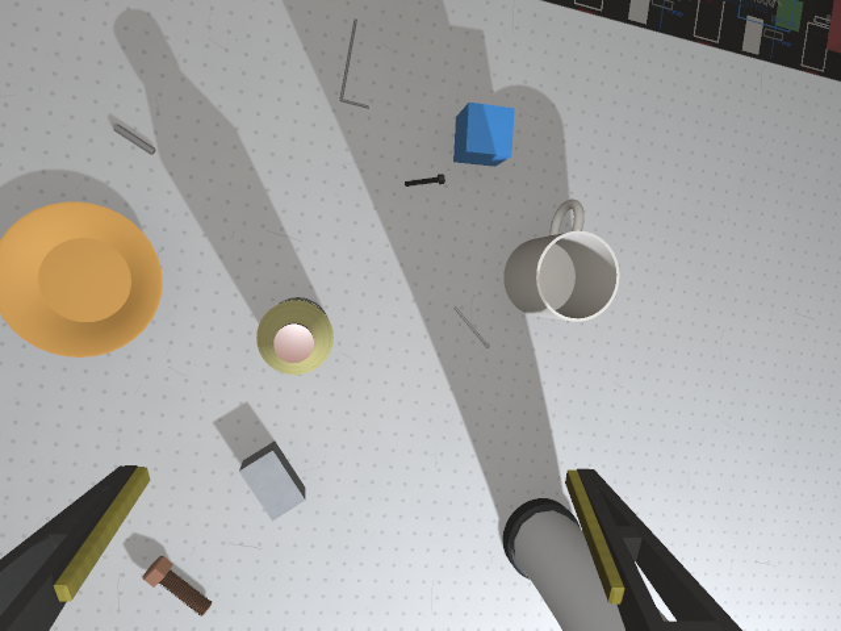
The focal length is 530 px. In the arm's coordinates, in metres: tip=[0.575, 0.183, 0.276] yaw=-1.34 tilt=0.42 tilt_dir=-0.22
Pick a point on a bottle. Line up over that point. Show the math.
Bottle: pixel (295, 337)
Spot straight below the gripper: (323, 336)
Gap right in the image: about -0.023 m
Gap up in the image: about 0.002 m
Image right, in the arm's axes = (cos(yaw), sin(yaw)) = (cos(-1.34), sin(-1.34)) = (0.229, -0.973)
Image up, in the arm's axes = (-sin(yaw), cos(yaw)) = (0.973, 0.229)
Move = gap right * image right + gap up * image up = -0.023 * (0.229, -0.973) + 0.002 * (0.973, 0.229) = (-0.003, 0.023) m
New position = tip + move = (0.575, 0.183) + (-0.003, 0.023) = (0.572, 0.206) m
Length of the move = sqrt((-0.003)^2 + 0.023^2) = 0.023 m
Already lined up (within 0.02 m)? 0.023 >= 0.02, so no
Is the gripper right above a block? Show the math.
Block: pixel (272, 480)
Spot straight below the gripper: (323, 336)
Gap right in the image: about -0.047 m
Gap up in the image: about -0.150 m
Image right, in the arm's axes = (cos(yaw), sin(yaw)) = (cos(-1.34), sin(-1.34)) = (0.229, -0.973)
Image up, in the arm's axes = (-sin(yaw), cos(yaw)) = (0.973, 0.229)
Move = gap right * image right + gap up * image up = -0.047 * (0.229, -0.973) + (-0.150) * (0.973, 0.229) = (-0.157, 0.011) m
New position = tip + move = (0.575, 0.183) + (-0.157, 0.011) = (0.418, 0.194) m
Length of the move = sqrt((-0.157)^2 + 0.011^2) = 0.157 m
Lined up (within 0.02 m)? 0.157 >= 0.02, so no
